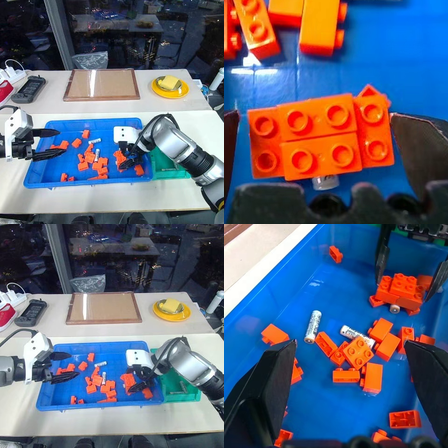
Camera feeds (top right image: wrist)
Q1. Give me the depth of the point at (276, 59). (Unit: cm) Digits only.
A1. 14.2

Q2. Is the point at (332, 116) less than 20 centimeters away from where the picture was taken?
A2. yes

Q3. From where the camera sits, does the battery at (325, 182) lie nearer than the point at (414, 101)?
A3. yes

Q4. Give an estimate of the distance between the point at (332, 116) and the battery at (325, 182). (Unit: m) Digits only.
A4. 0.035

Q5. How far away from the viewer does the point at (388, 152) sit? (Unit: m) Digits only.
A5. 0.116

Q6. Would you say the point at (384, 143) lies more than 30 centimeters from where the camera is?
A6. no

